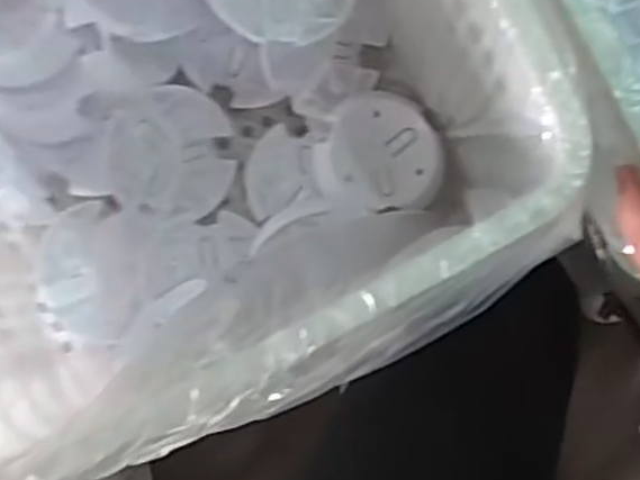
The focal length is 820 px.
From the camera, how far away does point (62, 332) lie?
630 mm

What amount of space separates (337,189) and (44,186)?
0.23 meters

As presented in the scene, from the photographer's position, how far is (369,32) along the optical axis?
0.67 meters

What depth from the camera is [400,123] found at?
652 mm

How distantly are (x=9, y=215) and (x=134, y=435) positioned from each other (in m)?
0.29

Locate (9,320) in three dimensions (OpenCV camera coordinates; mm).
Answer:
(-194, 53, 542)

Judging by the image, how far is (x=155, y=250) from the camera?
2.172ft

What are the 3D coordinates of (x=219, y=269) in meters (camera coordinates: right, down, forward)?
(-0.077, 0.025, 0.665)

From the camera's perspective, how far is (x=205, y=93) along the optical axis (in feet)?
2.19

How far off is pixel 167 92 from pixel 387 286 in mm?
326

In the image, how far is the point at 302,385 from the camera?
0.45 meters

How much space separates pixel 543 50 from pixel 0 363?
0.36 m

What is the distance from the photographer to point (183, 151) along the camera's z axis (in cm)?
67.0

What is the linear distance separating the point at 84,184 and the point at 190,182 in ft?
0.27

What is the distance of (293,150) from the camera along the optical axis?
680 mm

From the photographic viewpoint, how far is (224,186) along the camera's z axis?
688 millimetres

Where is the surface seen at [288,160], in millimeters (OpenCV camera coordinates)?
(-23, -63, 680)
